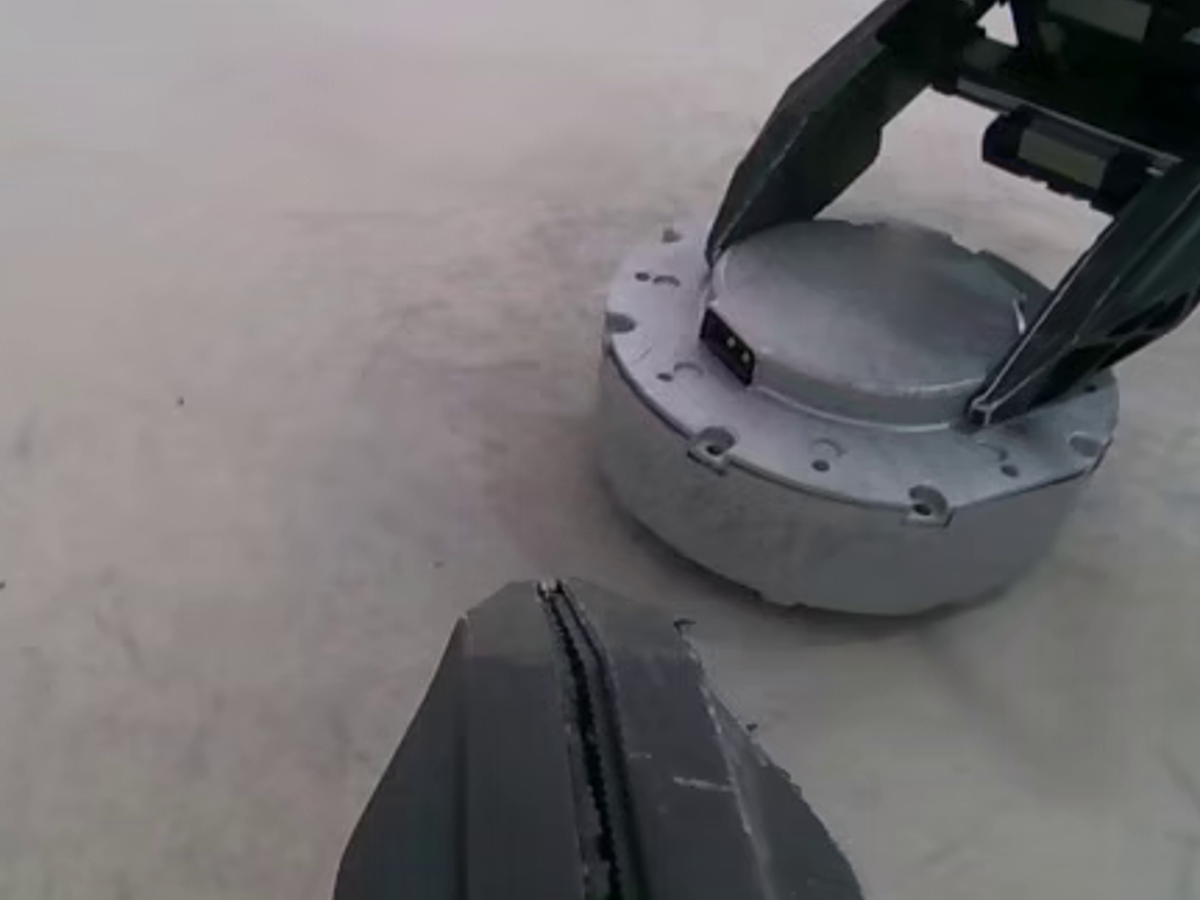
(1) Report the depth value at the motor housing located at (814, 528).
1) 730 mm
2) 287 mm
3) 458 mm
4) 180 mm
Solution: 4) 180 mm
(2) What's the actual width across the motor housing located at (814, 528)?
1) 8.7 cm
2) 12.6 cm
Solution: 1) 8.7 cm
